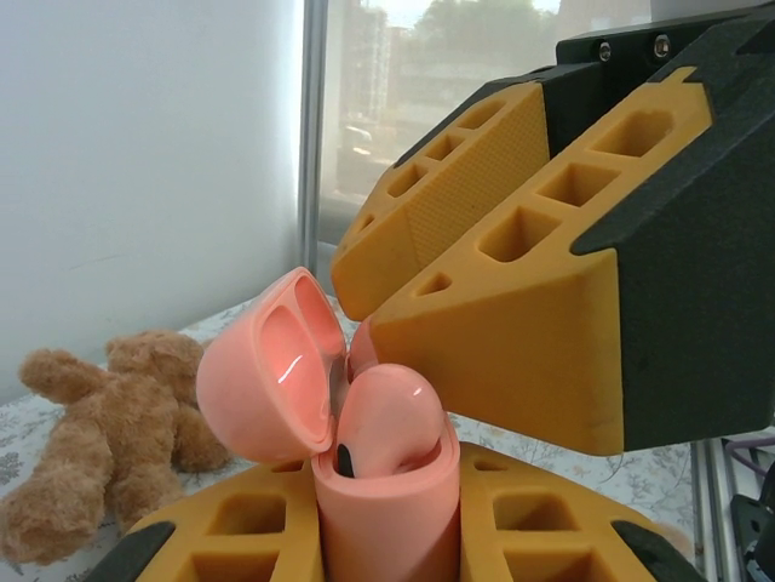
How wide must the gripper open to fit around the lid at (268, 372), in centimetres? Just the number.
2.2
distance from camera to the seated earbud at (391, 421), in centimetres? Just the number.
6.7
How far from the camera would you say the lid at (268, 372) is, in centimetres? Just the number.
6.6
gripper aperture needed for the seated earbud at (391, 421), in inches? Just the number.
0.6
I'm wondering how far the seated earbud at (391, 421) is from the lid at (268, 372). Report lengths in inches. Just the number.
0.7
